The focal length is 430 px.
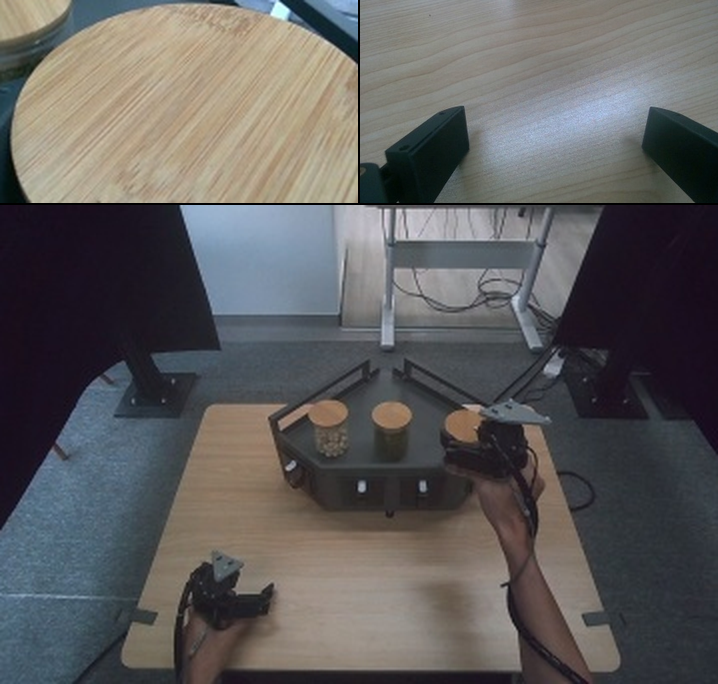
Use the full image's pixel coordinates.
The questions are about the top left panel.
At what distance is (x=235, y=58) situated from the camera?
0.278ft

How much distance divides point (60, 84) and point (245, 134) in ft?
0.113

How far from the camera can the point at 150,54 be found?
8.5cm

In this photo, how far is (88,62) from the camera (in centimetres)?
8.3

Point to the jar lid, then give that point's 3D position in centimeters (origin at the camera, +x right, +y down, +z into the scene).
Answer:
(204, 140), at (0.4, 0.6, 7.0)

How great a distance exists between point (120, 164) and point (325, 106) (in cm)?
3.7

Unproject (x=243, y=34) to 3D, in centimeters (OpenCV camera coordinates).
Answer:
(1.3, -1.4, 9.1)

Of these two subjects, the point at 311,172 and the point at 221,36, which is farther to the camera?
the point at 221,36

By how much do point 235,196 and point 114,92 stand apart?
1.13 inches

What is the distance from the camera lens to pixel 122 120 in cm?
7.2

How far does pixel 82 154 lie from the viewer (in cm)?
6.7

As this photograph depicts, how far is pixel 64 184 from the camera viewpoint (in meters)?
0.063

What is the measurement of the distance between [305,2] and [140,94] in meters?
0.203

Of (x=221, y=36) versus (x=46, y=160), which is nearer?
(x=46, y=160)

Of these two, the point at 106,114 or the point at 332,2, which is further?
the point at 332,2

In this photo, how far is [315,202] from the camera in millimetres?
63

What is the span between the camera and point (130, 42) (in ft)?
0.288

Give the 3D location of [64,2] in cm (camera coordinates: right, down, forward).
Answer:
(-4.9, -4.2, 18.1)
